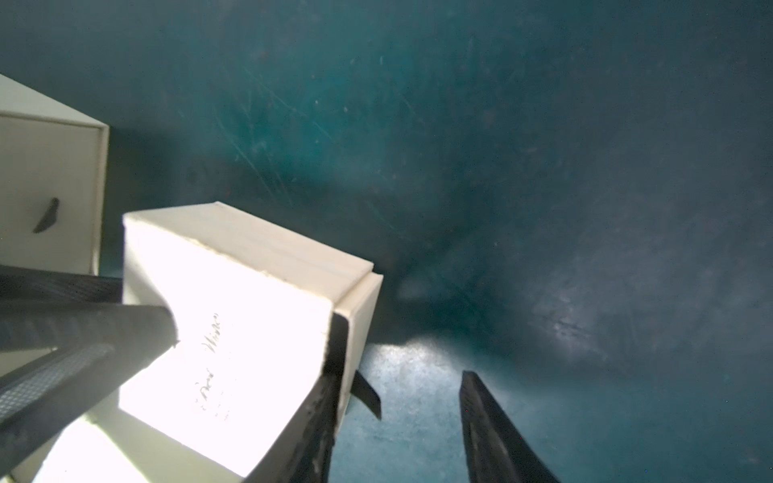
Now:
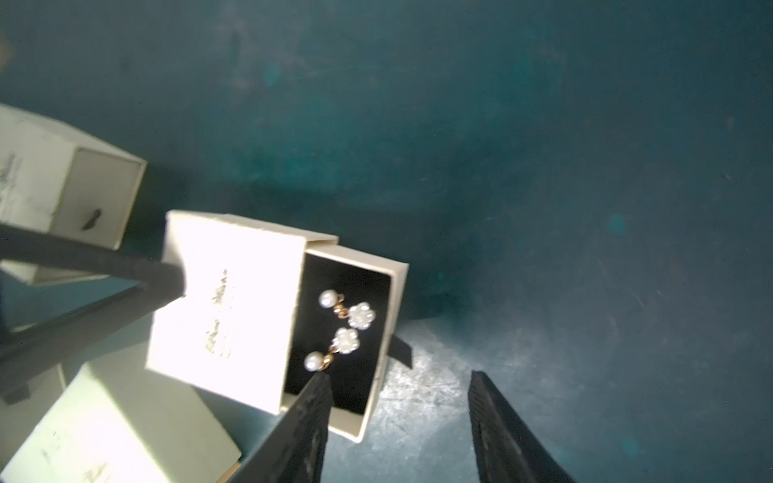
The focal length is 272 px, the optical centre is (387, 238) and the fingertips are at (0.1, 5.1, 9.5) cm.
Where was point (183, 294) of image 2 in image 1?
[175, 340]
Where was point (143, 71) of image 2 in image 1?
out of view
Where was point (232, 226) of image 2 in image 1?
[222, 258]
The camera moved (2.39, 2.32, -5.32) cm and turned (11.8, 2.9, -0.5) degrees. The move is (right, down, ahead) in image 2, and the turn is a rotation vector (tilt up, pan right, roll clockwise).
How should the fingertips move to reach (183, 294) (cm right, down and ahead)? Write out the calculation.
Same point in image 1: (175, 340)
Lens distortion: small
Corrected for the turn = (175, 340) rotated by (-11.8, -2.9, 0.5) degrees = (125, 415)
Parallax in y = 415 − 294 = 121 px
Pixels from centre = 415 − 238 = 177 px
Depth = (focal length × move down − pixels from centre × move ahead) / parallax = (272 × 2.32 − 177 × (-5.32)) / 121 = (631.04 − (-941.64)) / 121 = 1572.68 / 121 = 13.0 cm
Right of the camera ≈ -9.8 cm
Down from the camera ≈ 2.5 cm
Offset = (right, down, depth) − fingertips = (-9.8, 2.5, 13.0) − (0.1, 5.1, 9.5) = (-9.9, -2.6, 3.5) cm
Between the fingers? no
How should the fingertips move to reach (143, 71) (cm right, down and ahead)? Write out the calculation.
Same point in image 1: out of view, so can't triangulate
Depth ≈ 18.7 cm
Right of the camera ≈ -16.9 cm
Down from the camera ≈ -10.8 cm
Offset = (right, down, depth) − fingertips = (-16.9, -10.8, 18.7) − (0.1, 5.1, 9.5) = (-17.0, -15.9, 9.2) cm
Between the fingers? no
